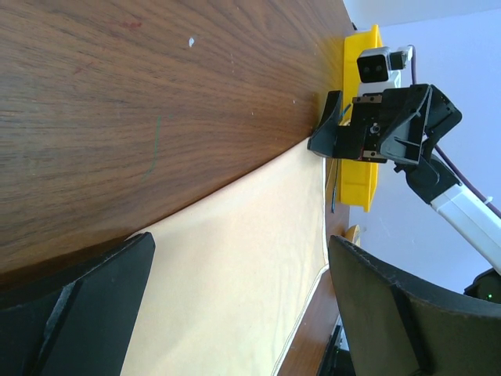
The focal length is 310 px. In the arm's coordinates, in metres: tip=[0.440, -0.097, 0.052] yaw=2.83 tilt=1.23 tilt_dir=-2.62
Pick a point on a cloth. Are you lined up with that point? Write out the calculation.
Cloth: at (239, 260)
Spot straight below the gripper: (169, 231)
Gap right in the image ~ 0.084 m
Gap up in the image ~ -0.039 m
Image right, in the arm's axes = (cos(yaw), sin(yaw)) = (cos(2.83), sin(2.83)) = (-0.952, 0.307)
Image up, in the arm's axes = (-sin(yaw), cos(yaw)) = (-0.307, -0.952)
Move = gap right * image right + gap up * image up = 0.084 * (-0.952, 0.307) + (-0.039) * (-0.307, -0.952) = (-0.068, 0.063) m
Goal = tip + move = (0.440, -0.097) + (-0.068, 0.063) = (0.372, -0.034) m
Distance to move = sqrt((-0.068)**2 + 0.063**2) = 0.093 m
Lined up (within 0.02 m)? 0.093 >= 0.02, so no
